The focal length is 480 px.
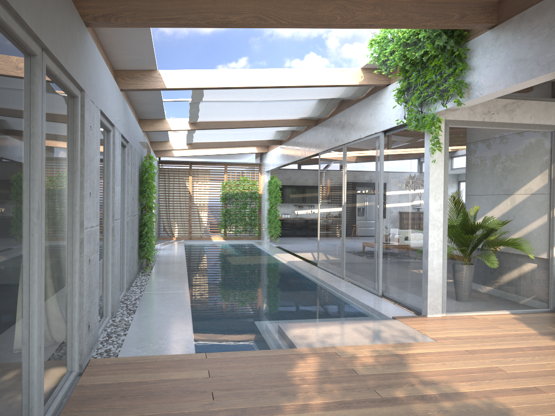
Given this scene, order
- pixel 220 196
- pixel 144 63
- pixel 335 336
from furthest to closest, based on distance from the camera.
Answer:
1. pixel 220 196
2. pixel 144 63
3. pixel 335 336

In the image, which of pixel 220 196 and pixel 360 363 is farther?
pixel 220 196

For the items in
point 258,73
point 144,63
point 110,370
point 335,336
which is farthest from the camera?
point 258,73

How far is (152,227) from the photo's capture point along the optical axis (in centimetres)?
972

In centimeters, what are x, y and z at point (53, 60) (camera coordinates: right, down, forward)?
(-153, -101, 329)

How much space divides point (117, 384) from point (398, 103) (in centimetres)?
530

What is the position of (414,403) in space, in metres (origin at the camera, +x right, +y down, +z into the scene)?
(1.04, 1.48, 3.64)

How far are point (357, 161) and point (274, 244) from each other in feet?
29.4

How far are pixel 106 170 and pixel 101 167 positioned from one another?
0.38m

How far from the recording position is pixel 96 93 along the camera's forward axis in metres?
4.81

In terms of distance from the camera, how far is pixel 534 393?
12.7 ft

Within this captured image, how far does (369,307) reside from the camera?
719 centimetres

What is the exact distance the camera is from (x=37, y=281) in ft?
9.76

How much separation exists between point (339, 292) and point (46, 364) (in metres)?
5.90

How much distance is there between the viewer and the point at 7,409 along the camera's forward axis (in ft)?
8.52

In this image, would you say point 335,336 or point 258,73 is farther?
point 258,73

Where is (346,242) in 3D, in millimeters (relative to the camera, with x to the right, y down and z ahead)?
(1373, 689, 9628)

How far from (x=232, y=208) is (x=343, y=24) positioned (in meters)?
14.8

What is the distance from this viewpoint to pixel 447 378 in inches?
164

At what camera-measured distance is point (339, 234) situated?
394 inches

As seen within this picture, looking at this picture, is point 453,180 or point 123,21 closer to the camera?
point 123,21

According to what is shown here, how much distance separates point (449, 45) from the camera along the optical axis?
548cm

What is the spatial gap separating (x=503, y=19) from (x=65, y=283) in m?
4.93
